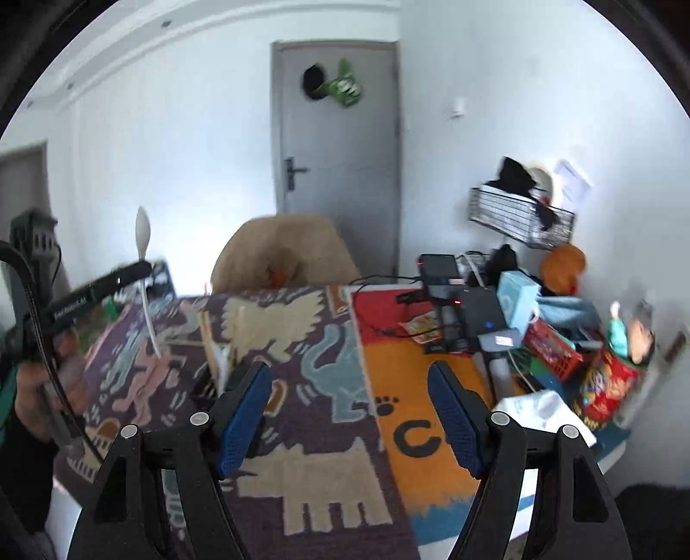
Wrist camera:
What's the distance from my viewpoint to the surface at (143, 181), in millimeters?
1426 mm

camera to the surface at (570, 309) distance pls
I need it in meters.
0.36 m

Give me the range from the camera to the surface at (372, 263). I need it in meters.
2.00 m

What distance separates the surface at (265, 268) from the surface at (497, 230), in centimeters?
72 cm

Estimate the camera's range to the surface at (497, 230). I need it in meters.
0.53 m

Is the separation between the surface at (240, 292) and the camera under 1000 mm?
yes

